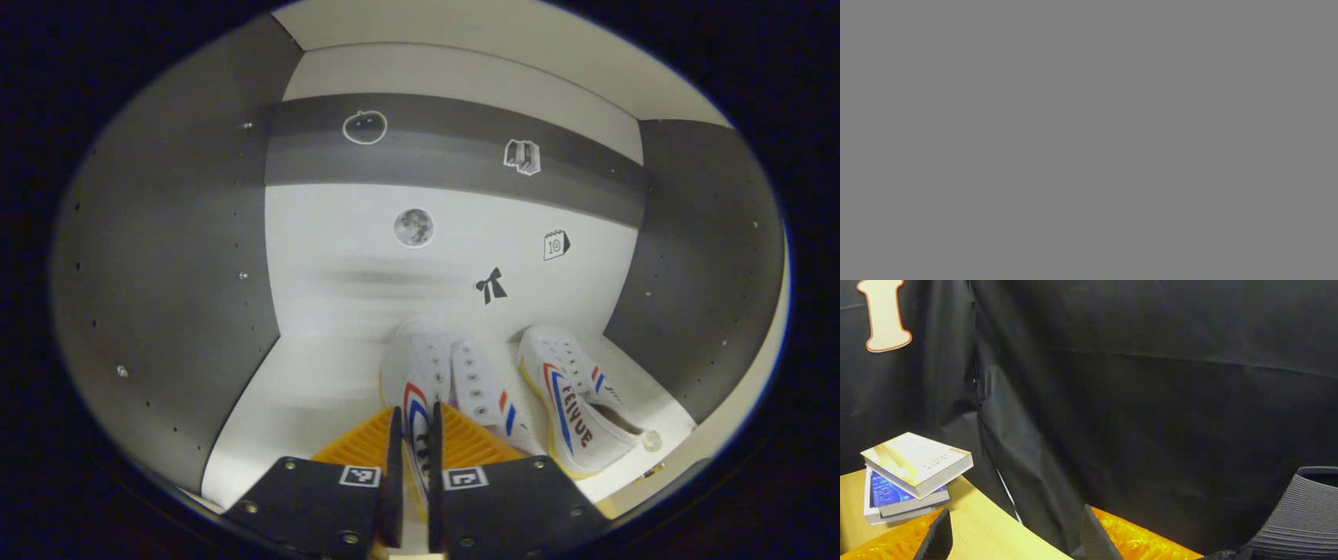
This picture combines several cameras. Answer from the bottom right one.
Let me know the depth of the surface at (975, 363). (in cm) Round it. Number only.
88

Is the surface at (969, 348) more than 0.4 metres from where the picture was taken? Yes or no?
yes

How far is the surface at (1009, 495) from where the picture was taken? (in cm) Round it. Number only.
101

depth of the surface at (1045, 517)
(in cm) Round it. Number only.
96

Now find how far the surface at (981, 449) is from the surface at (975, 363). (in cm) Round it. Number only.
38

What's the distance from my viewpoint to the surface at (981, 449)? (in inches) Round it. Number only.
37

